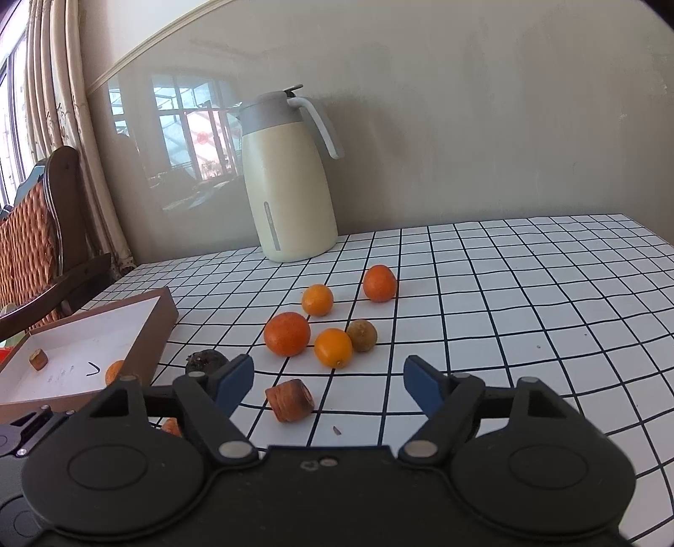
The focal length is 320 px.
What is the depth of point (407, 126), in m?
0.47
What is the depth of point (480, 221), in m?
0.51
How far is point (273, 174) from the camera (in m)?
0.44
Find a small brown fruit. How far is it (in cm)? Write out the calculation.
Location: (361, 331)
Endpoints: (356, 319), (369, 350)
Size in pixels = sqrt((369 - 356)**2 + (350 - 319)**2) = 34 px
Physical size ~ 2.8 cm
Distance from the camera = focal length * physical size / size in pixels = 320 * 2.8 / 34 = 26.4 cm
